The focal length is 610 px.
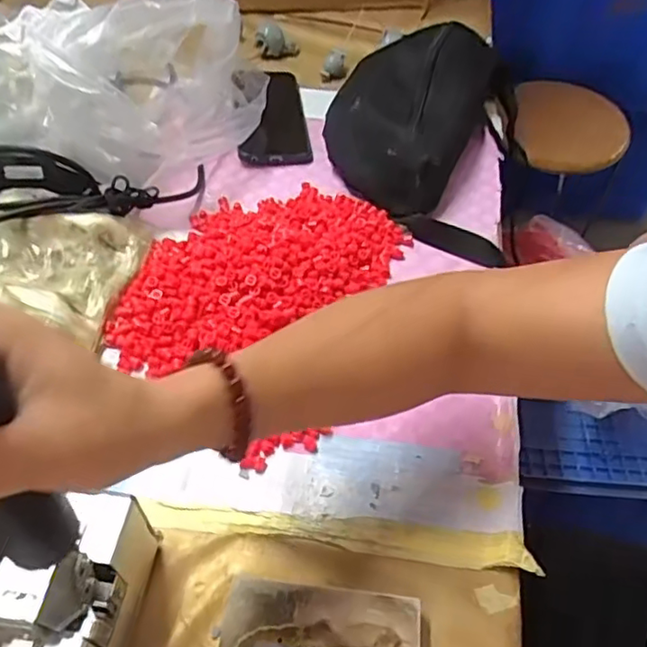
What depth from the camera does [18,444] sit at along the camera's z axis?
0.605 feet

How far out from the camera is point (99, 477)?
208 mm

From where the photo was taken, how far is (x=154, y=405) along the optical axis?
232mm

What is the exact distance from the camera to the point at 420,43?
675 millimetres

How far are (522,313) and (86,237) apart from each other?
1.259ft

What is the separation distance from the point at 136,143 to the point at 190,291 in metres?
0.157

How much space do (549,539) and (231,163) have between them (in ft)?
1.599

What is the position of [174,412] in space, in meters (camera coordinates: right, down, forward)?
(-0.060, 0.036, 0.239)

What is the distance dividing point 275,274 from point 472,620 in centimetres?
30.8

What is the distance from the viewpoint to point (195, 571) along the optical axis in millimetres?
380

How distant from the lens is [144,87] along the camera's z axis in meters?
0.797

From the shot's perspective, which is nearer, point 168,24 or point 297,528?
point 297,528

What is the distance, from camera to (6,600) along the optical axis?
272mm

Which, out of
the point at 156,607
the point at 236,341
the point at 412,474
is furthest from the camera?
the point at 236,341

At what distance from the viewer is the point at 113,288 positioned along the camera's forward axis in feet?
1.687

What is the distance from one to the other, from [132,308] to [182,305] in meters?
0.042

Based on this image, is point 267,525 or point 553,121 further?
point 553,121

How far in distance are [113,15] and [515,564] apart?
59.0cm

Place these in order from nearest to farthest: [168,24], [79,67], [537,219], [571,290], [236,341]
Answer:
[571,290]
[236,341]
[79,67]
[168,24]
[537,219]

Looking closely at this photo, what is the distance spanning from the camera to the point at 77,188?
0.583m

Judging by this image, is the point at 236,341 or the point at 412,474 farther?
the point at 236,341

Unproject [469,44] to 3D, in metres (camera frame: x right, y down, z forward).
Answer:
(0.161, -0.303, 0.703)

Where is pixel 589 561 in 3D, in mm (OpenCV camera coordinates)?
(218, 196, 478)
